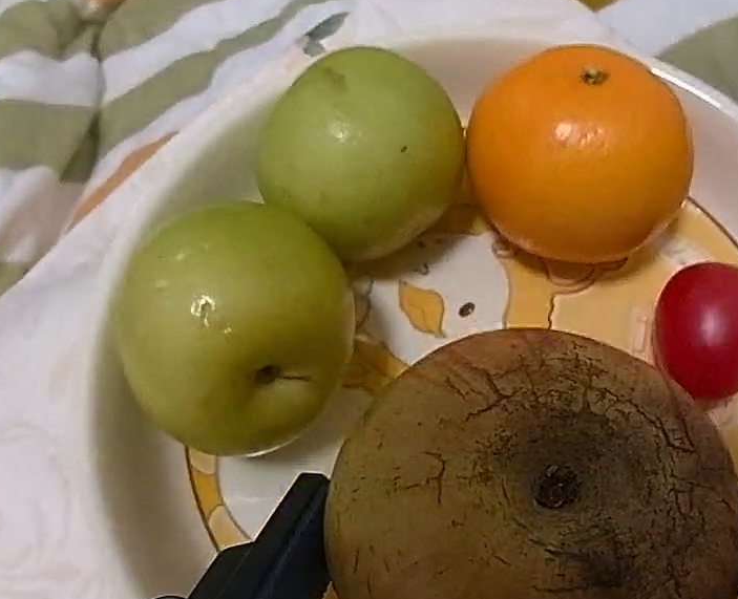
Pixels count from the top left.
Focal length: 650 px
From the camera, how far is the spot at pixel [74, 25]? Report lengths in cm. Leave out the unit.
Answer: 51.9
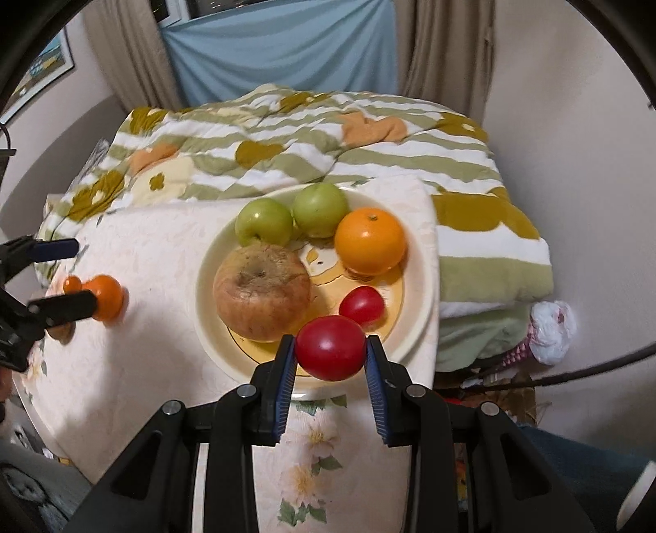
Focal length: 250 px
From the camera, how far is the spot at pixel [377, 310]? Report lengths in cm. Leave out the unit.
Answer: 17.9
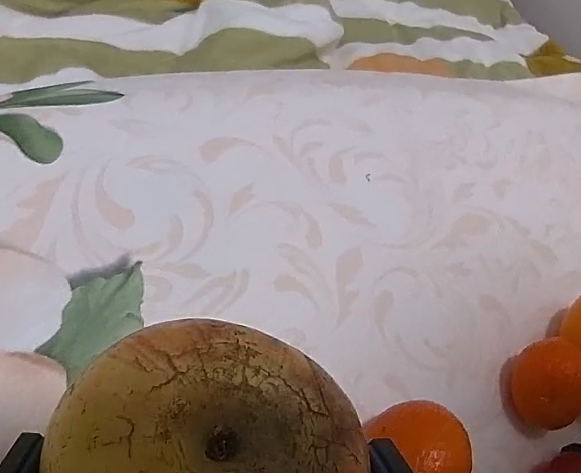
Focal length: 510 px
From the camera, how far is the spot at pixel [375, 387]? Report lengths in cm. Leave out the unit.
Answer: 16.8
